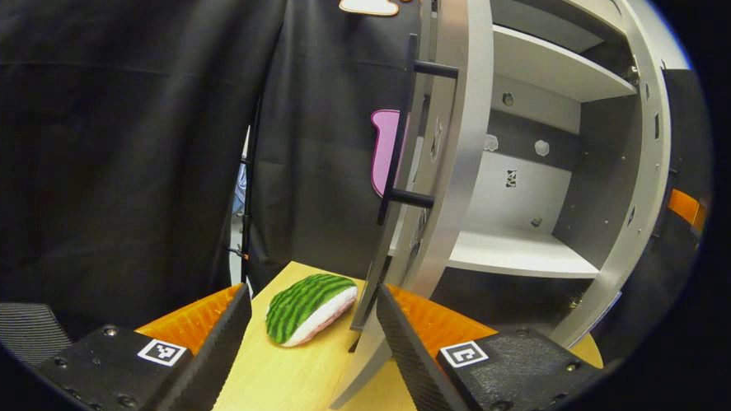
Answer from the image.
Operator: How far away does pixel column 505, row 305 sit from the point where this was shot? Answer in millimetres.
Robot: 559 millimetres
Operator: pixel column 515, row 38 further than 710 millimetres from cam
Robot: No
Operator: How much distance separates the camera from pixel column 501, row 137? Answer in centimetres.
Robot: 58.9 centimetres
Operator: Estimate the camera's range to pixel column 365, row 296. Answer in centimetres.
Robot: 44.7 centimetres
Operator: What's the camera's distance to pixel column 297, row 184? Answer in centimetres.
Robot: 79.4 centimetres
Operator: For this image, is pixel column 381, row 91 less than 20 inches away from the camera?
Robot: No
